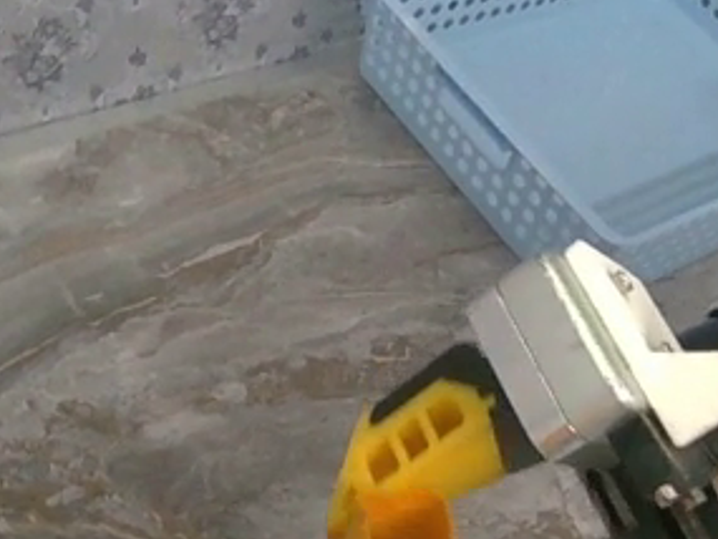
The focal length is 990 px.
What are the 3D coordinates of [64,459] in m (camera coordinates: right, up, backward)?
(-0.135, -0.088, -0.469)

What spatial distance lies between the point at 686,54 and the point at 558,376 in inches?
25.32

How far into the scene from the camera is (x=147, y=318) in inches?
20.79

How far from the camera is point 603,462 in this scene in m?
0.204

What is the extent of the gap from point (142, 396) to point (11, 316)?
0.079 m

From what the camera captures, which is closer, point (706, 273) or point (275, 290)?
point (275, 290)

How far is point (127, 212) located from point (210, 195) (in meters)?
0.048

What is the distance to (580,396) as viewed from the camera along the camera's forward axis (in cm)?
19.5

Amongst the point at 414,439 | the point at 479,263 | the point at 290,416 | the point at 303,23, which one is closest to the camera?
the point at 414,439

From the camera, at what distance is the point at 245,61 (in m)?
0.679

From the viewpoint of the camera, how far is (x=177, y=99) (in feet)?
2.096

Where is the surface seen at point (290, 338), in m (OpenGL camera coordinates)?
(-0.035, -0.038, -0.535)

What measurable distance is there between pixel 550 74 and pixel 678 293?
0.199 m

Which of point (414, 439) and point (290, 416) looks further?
point (290, 416)

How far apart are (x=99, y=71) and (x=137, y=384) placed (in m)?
0.217

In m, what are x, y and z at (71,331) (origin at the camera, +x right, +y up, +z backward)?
(-0.143, -0.032, -0.516)

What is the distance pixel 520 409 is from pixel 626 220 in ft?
1.509

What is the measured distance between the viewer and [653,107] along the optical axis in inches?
28.35

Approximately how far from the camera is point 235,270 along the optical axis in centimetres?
55.9

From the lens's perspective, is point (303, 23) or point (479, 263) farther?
point (303, 23)

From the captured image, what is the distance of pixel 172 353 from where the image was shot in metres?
0.517

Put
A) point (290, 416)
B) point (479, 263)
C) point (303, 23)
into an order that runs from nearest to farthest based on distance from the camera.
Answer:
point (290, 416), point (479, 263), point (303, 23)

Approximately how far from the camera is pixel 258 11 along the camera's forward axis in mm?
662
